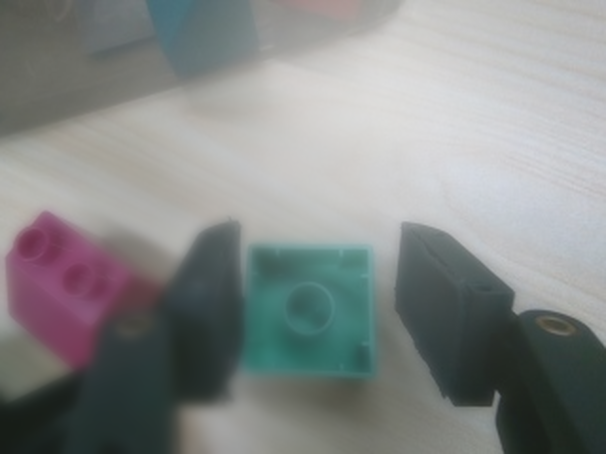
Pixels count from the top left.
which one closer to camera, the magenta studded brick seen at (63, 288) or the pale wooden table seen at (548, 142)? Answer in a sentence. That would be the magenta studded brick.
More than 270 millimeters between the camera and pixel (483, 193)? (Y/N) N
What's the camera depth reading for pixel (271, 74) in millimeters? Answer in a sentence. Its depth is about 147 millimeters.
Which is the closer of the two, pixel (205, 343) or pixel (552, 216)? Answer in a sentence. Pretty sure it's pixel (205, 343).
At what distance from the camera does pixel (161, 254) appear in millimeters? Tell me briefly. Estimated at 131 millimeters.
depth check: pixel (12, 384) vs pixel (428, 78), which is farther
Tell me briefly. Farther: pixel (428, 78)
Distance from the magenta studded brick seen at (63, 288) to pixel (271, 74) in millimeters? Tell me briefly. Around 98 millimeters.
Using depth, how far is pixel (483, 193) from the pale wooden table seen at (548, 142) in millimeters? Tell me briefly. roughly 28 millimeters
